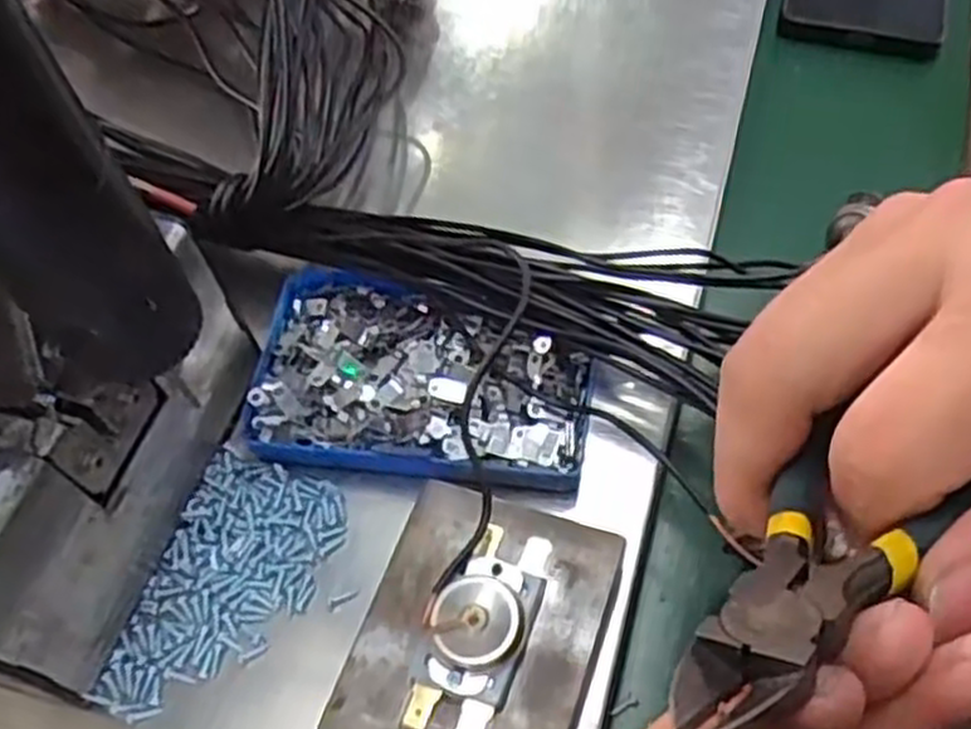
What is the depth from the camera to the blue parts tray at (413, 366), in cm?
31.2
